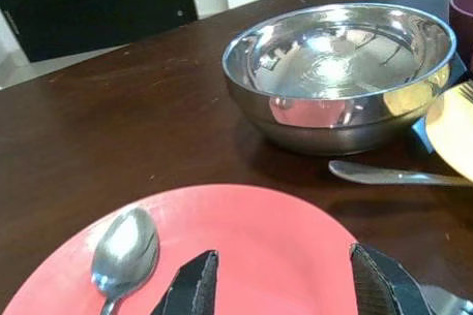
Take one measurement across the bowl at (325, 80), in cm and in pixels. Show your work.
Real size ≈ 15.0 cm
Opposite edges: (228, 91), (448, 67)
Size in the image = √((448 − 228)² + (91 − 67)²) = 221 px
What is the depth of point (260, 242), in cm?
26.6
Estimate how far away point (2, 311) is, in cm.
26.3
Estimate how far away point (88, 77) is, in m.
0.528
